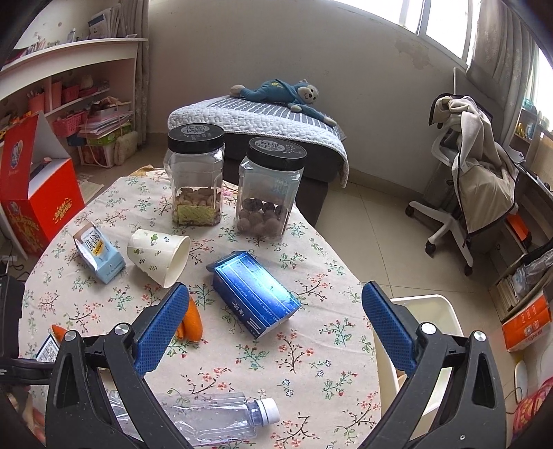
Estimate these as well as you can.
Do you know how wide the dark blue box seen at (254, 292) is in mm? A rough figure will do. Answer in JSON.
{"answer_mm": 70}
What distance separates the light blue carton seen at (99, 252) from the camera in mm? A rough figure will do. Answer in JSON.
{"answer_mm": 243}
